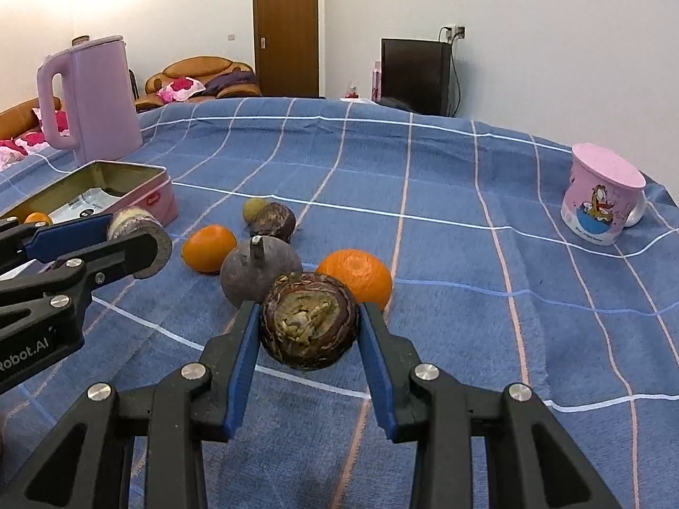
Depth from the camera, the lilac kettle at (103, 122) as reference: is the dark round fruit at (309, 316) closer or farther?
Answer:
Closer.
Left or right: in which direction does the lilac kettle at (103, 122) need to move to be horizontally centred, with the camera kept still?
Answer:
Right.
With the lilac kettle at (103, 122) as the goal, is the required motion of the orange at (368, 278) to the left or to the right in the image?
Answer:
Left.
